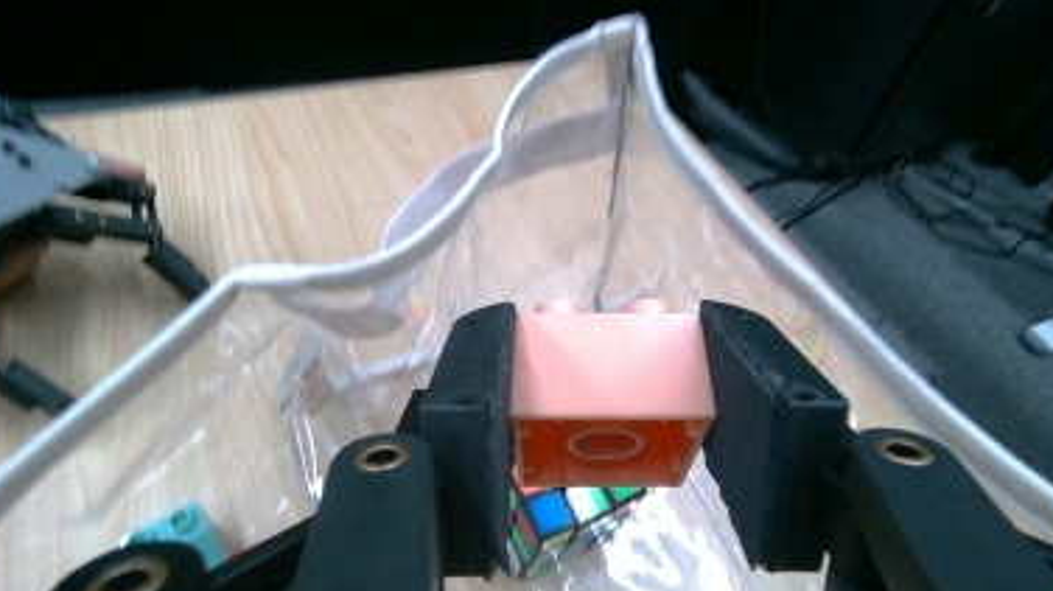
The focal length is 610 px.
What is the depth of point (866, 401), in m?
0.391
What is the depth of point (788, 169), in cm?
156.4
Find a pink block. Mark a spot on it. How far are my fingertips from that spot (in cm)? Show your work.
Where the fingertips would meet: at (604, 344), depth ≈ 11.2 cm
Pink block: at (609, 393), depth ≈ 9.9 cm
Forward = object depth - fingertip depth = 9.9 - 11.2 = -1.3 cm
Right of the fingertips ≈ 0.0 cm
Down from the fingertips ≈ 0.7 cm
Distance = √(forward² + right² + down²) = √((-1.3)² + 0.0² + 0.7²) = 1.5 cm
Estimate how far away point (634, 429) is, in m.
0.102
